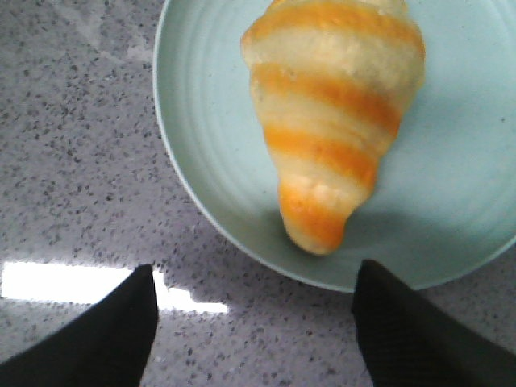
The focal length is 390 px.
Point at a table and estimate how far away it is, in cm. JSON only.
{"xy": [73, 282], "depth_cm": 20.1}
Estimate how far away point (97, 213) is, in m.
0.205
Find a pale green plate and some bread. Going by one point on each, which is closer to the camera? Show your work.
Pale green plate: at (210, 172), depth ≈ 19.6 cm
Bread: at (334, 121), depth ≈ 16.4 cm
Depths: 16.4 < 19.6
Closer: bread
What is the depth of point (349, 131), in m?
0.166
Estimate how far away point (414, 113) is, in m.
0.207
